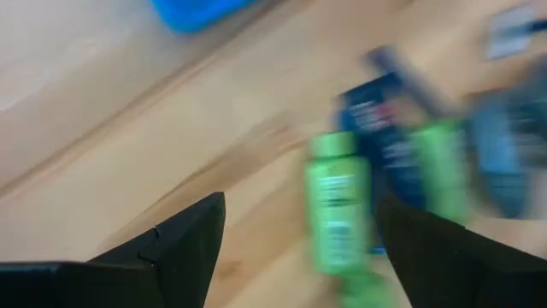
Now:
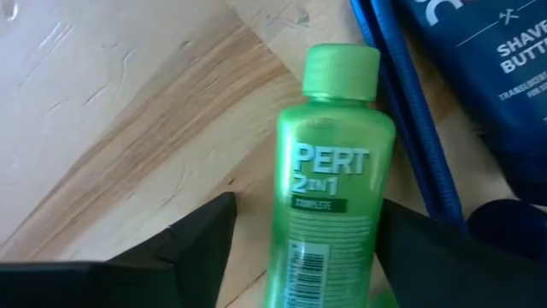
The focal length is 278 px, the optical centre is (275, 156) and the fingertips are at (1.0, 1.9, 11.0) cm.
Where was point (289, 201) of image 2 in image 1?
[321, 204]
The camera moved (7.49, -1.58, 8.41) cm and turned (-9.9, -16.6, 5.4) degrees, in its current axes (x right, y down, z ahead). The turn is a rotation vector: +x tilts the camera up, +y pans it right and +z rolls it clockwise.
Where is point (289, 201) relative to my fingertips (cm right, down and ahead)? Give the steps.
Same point in image 1: (321, 204)
Lens distortion: small
Corrected for the turn = (321, 204) rotated by (9.9, 16.6, -5.4) degrees = (412, 149)
Parallax in x = 412 - 289 = 123 px
Pixels from centre = 412 - 275 = 137 px
Depth = (focal length * move right - pixels from centre * move ahead) / parallax = (278 * 7.49 - 137 * 8.41) / 123 = (2082.22 - 1152.17) / 123 = 930.05 / 123 = 7.6 cm
Right of the camera = (x - centre x) * depth / focal length = (289 - 275) * 7.6 / 278 = 0.4 cm
Down from the camera = (y - centre y) * depth / focal length = (201 - 156) * 7.6 / 278 = 1.2 cm
From the fingertips = (right, down, depth) - fingertips = (0.4, 1.2, 7.6) - (1.0, 1.9, 11.0) = (-0.6, -0.7, -3.4) cm
Between the fingers? maybe
